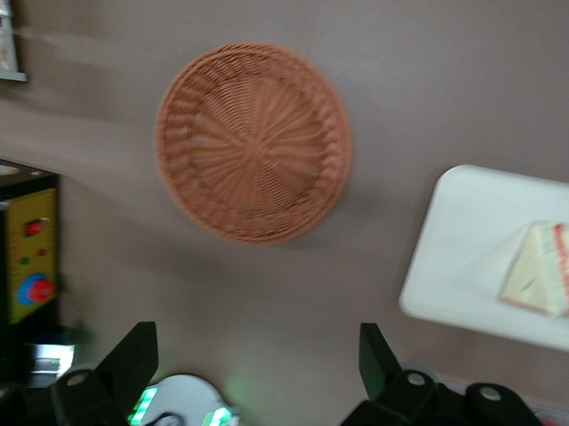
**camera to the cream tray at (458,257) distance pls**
The camera is 22.1 inches from the cream tray at (458,257).

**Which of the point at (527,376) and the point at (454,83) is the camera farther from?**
The point at (527,376) lies farther out.

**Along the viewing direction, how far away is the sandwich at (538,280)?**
About 21.8 inches from the camera.

